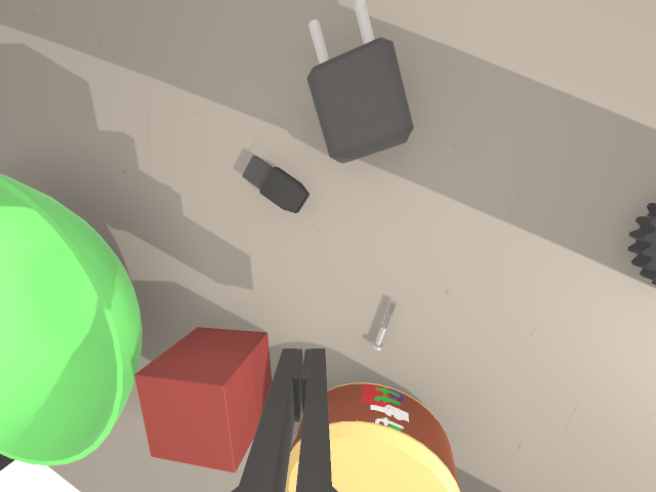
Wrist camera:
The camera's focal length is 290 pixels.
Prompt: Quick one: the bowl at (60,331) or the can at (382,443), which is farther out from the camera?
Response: The bowl

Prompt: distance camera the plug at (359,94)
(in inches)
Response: 4 in

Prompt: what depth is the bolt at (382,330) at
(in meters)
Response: 0.14 m

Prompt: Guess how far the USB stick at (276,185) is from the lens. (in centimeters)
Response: 13 cm

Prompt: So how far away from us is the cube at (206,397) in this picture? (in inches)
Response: 5 in

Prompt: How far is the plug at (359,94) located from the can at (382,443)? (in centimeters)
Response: 14 cm

